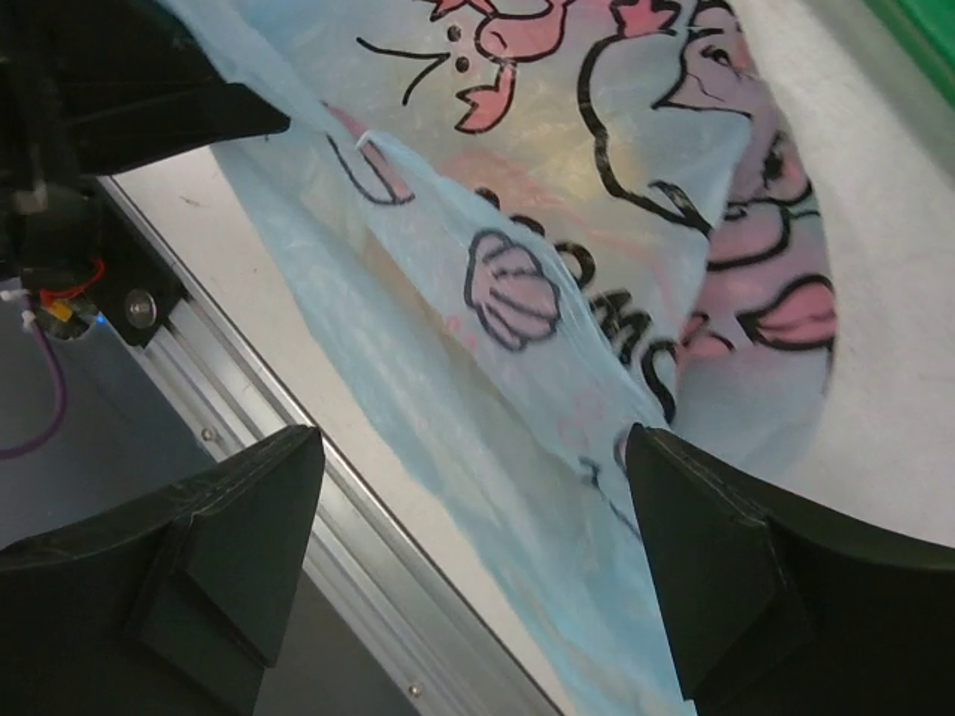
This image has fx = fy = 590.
Q: How much more must the gripper move forward for its fingers to be level with the plastic bag near 534,215 (centimeters)? Digits only.
A: 11.1
Q: So is the plastic bag near 534,215 left of the fingers, or right of them?
A: right
